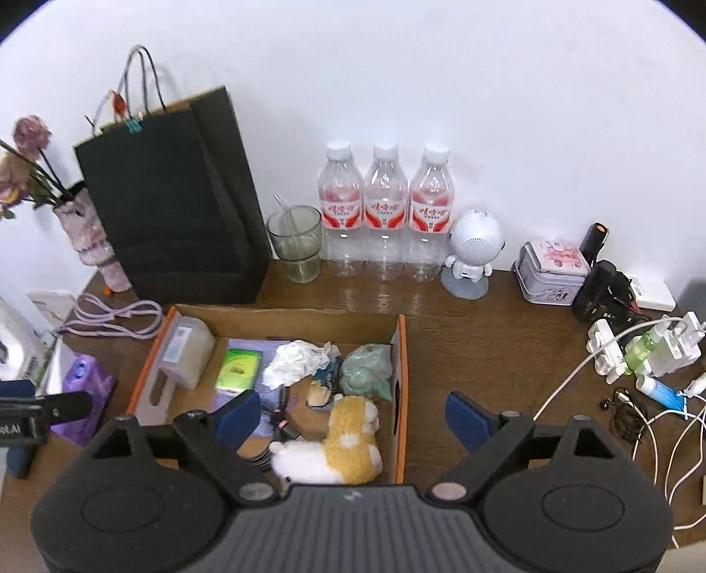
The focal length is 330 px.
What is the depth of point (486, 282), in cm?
52.2
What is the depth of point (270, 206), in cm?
50.6
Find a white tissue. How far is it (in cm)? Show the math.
Location: (298, 359)
Edge pixels: (263, 377), (330, 342)
Size in pixels = sqrt((330 - 263)^2 + (377 - 342)^2) = 76 px
True size: about 9.9 cm
Depth = focal length * true size / size in pixels = 330 * 9.9 / 76 = 43.0 cm
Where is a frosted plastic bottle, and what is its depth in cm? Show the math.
Location: (386, 199)
Edge pixels: (364, 212), (407, 212)
Size in pixels = 407 - 364 = 43 px
True size: about 5.9 cm
Depth = focal length * true size / size in pixels = 330 * 5.9 / 43 = 45.3 cm
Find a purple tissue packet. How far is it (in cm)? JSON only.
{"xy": [87, 374], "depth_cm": 36.2}
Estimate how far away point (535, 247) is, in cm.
46.8
